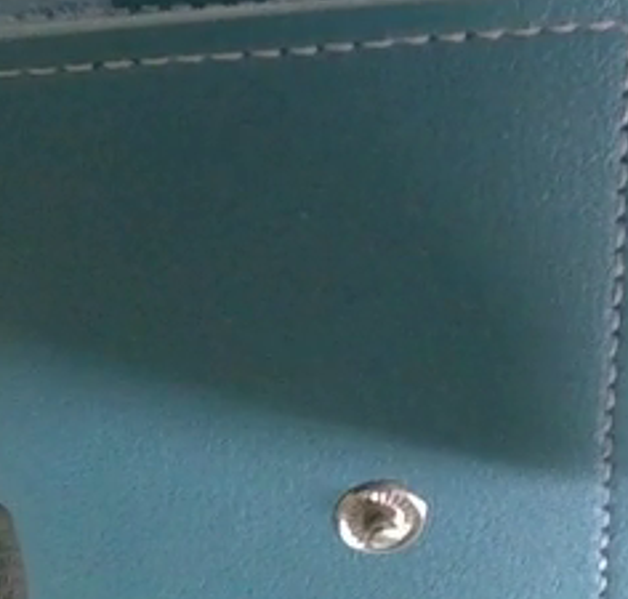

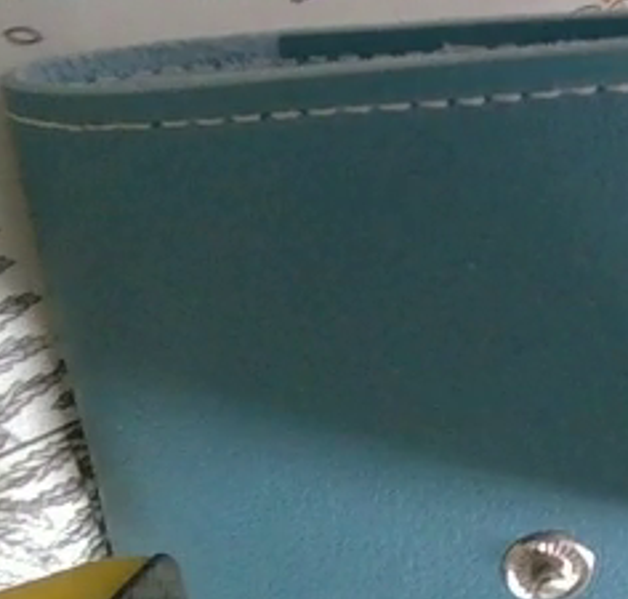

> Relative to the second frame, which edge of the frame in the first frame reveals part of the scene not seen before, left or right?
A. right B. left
A
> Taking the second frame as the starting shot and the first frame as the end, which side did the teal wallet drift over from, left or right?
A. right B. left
A
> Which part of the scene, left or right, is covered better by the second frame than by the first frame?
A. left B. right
A
